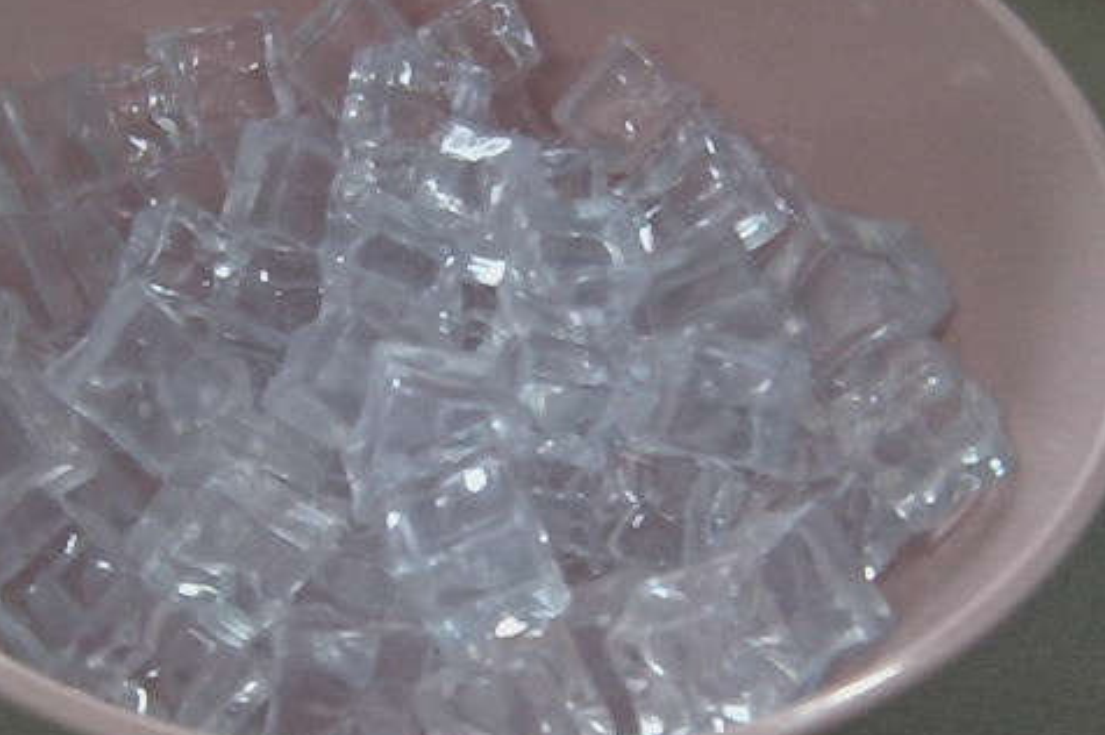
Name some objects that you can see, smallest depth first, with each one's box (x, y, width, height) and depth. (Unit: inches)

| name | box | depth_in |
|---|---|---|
| clear plastic ice cube | [135, 461, 209, 183] | 5.9 |
| clear plastic ice cube | [384, 454, 186, 195] | 6.1 |
| clear plastic ice cube | [344, 342, 179, 179] | 6.5 |
| clear plastic ice cube | [826, 337, 188, 198] | 6.5 |
| clear plastic ice cube | [47, 279, 207, 195] | 6.9 |
| clear plastic ice cube | [621, 330, 189, 144] | 6.9 |
| clear plastic ice cube | [765, 205, 189, 165] | 7.2 |
| clear plastic ice cube | [505, 198, 144, 142] | 7.6 |
| clear plastic ice cube | [223, 116, 117, 133] | 8.6 |
| clear plastic ice cube | [147, 12, 151, 151] | 8.8 |
| clear plastic ice cube | [554, 37, 146, 137] | 8.8 |

